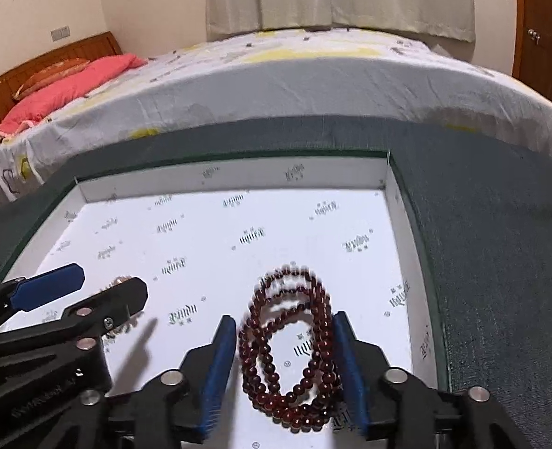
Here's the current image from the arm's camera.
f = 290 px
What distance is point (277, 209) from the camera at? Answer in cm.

~22.0 cm

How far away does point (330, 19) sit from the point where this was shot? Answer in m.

~1.363 m

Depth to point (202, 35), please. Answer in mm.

~1618 mm

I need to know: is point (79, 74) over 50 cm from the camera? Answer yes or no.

yes

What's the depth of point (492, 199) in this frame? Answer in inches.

~8.1 in

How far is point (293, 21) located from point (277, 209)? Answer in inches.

~67.3 in

